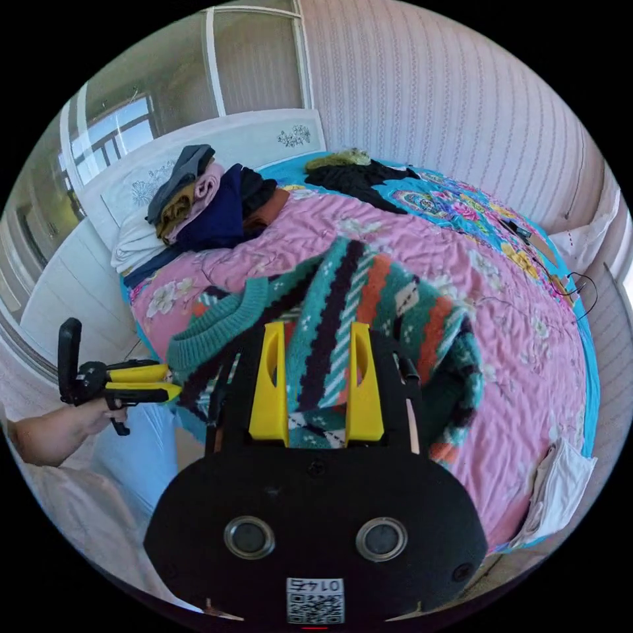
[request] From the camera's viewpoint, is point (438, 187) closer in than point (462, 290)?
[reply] No
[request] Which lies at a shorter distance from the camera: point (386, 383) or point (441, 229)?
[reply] Point (386, 383)
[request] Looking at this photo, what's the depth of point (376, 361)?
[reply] Around 86 mm
